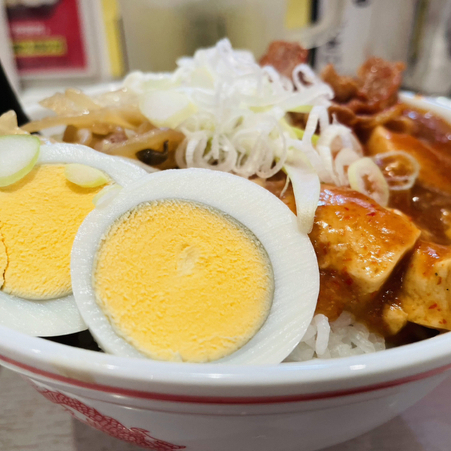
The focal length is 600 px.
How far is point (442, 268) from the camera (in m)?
0.114
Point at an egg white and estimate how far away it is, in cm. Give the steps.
Location: (244, 211)
Endpoints: (79, 232), (318, 276)
Size in pixels = sqrt((318 - 79)**2 + (276 - 232)**2) = 243 px
Real size ~ 4.4 cm
Depth = focal length * real size / size in pixels = 600 * 4.4 / 243 = 10.9 cm
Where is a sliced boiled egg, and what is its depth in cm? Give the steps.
Location: (195, 272)
Endpoints: (72, 259), (318, 282)
Size in pixels = sqrt((318 - 72)**2 + (282 - 259)**2) = 247 px
Real size ~ 4.4 cm
Depth = focal length * real size / size in pixels = 600 * 4.4 / 247 = 10.7 cm
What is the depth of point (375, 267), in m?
0.114
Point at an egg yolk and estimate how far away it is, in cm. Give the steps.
Location: (182, 281)
Endpoints: (98, 251), (268, 311)
Size in pixels = sqrt((268 - 98)**2 + (311 - 251)**2) = 180 px
Real size ~ 3.2 cm
Depth = focal length * real size / size in pixels = 600 * 3.2 / 180 = 10.7 cm
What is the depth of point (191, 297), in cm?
10.4
